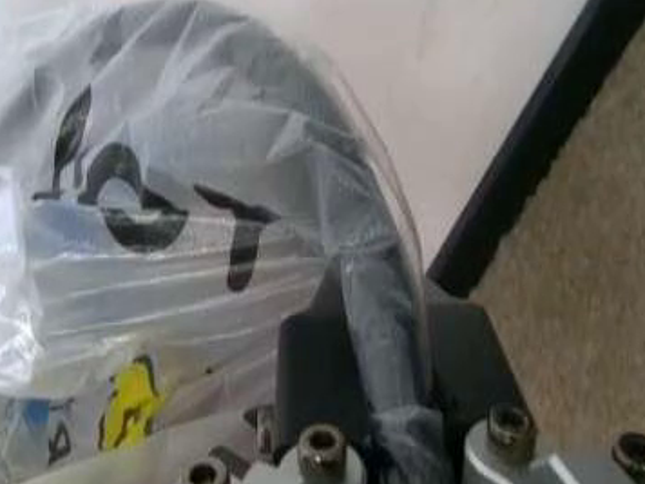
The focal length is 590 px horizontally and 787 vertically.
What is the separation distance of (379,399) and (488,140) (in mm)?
400

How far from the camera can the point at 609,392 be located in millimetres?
411

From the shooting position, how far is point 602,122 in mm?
475

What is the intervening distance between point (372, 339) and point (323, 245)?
24 mm

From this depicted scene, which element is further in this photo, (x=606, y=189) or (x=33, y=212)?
(x=606, y=189)

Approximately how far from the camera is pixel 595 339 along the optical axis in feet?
1.411

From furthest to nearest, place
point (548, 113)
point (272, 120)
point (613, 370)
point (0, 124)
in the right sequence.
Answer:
point (548, 113) → point (613, 370) → point (0, 124) → point (272, 120)

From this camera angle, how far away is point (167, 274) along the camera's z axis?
5.31 inches

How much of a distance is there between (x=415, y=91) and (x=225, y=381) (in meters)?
0.319

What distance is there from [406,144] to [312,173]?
13.09 inches

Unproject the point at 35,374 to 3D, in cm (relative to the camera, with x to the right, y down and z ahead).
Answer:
(-7.3, 2.5, 14.5)

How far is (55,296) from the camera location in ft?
0.460

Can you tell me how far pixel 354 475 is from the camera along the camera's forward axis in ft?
0.284

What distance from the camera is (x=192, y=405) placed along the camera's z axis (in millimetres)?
144

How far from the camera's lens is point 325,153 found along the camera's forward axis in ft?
0.383

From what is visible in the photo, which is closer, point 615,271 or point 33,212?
point 33,212

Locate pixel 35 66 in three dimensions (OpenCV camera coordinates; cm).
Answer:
(-7.1, -3.2, 14.3)

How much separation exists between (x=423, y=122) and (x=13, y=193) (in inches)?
13.33

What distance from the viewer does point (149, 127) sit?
0.129 metres

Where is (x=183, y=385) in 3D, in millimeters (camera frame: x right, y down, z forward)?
(-35, 27, 143)

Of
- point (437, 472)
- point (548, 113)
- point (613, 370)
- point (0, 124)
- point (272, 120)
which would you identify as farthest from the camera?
point (548, 113)

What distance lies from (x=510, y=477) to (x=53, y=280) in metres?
0.109

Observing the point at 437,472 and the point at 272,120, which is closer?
the point at 437,472
